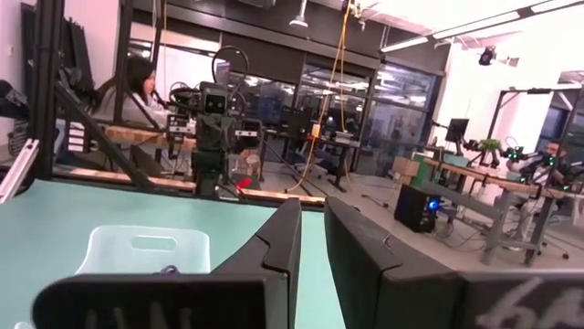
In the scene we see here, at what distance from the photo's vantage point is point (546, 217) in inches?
117.12

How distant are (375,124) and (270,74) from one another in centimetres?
208.2

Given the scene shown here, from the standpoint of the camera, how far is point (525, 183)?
9.436 feet

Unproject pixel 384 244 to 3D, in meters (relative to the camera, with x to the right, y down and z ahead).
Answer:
(0.022, 0.019, 0.069)

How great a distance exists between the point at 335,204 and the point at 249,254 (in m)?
0.042

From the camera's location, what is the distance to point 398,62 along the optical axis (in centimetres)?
520.4

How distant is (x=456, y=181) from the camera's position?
3.788 m

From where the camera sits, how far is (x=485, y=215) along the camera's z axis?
9.936 feet

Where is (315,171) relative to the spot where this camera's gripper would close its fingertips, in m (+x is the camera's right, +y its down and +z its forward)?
(0.408, 0.144, 4.877)

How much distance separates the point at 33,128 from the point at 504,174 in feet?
12.666

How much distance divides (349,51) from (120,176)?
15.896ft

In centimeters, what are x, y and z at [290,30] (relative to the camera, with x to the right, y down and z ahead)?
(0.4, -210.8, 474.7)

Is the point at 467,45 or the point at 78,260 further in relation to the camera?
the point at 467,45

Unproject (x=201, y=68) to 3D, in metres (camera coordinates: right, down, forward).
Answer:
(-1.367, -1.432, 4.517)

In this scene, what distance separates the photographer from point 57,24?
59.6cm

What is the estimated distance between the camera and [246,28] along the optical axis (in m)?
4.616

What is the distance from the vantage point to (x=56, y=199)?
1.923 feet

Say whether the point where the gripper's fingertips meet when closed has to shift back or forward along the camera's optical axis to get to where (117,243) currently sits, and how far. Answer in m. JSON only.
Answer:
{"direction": "forward", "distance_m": 0.272}

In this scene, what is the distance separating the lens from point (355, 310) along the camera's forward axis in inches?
2.91

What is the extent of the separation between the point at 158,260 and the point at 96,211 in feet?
0.871

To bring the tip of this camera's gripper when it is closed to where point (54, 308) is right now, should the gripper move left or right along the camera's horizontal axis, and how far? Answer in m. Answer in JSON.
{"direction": "left", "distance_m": 0.039}

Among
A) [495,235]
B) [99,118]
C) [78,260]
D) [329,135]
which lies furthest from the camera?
[329,135]

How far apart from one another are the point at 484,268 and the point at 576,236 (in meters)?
2.566

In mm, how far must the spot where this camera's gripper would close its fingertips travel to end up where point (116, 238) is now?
368

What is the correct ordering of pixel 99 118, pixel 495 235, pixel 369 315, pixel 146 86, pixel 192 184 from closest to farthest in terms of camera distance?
pixel 369 315
pixel 192 184
pixel 99 118
pixel 146 86
pixel 495 235

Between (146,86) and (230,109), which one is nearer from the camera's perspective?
(230,109)

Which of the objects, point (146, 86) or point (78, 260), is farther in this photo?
point (146, 86)
